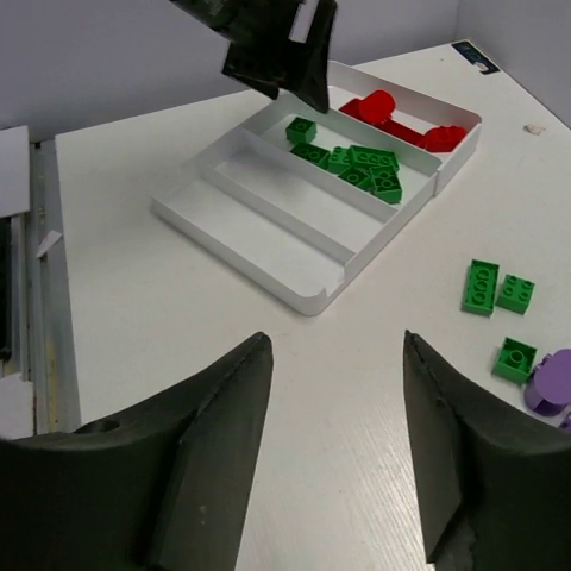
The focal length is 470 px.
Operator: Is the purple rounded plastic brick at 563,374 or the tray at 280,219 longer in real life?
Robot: the tray
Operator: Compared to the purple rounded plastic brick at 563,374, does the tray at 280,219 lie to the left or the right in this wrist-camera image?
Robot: left
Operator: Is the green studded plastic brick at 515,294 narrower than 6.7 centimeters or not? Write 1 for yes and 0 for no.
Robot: 1
